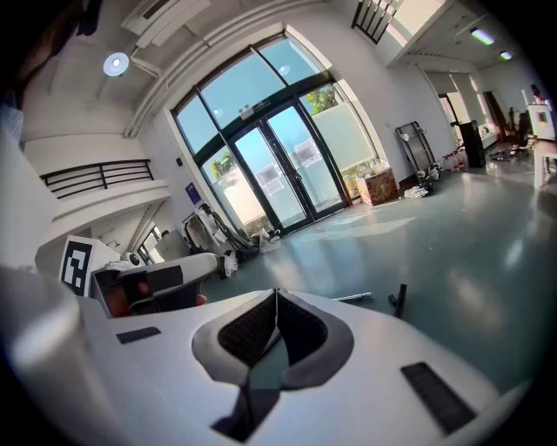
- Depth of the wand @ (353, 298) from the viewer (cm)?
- ~86.3 centimeters
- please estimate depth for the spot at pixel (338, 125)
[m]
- ~2.073 meters
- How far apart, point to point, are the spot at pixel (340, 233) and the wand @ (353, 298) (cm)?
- ~113.4 centimeters
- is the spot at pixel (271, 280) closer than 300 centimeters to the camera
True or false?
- true
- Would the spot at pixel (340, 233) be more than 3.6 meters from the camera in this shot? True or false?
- false
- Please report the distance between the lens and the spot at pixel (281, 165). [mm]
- ~2494 millimeters
